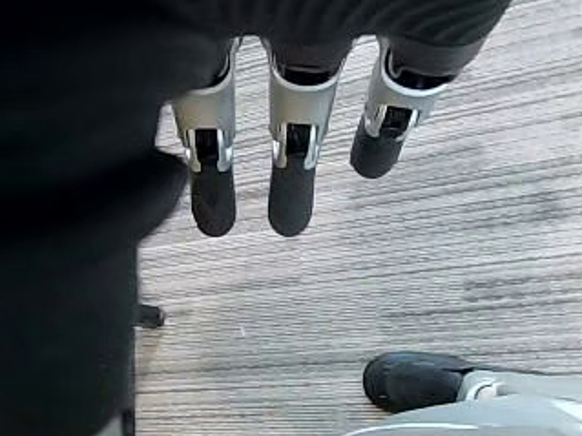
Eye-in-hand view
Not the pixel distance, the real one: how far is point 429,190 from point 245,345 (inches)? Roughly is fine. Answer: Around 10 inches
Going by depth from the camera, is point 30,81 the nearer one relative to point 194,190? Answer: Yes
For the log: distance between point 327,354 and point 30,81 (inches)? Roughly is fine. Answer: Around 23 inches
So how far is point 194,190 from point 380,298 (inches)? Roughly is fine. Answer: Around 18 inches
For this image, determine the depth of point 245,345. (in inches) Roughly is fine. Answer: Around 25 inches
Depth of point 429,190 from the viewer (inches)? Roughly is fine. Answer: Around 23 inches
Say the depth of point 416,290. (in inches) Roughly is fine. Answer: Around 23 inches
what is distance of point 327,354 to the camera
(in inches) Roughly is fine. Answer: Around 23 inches
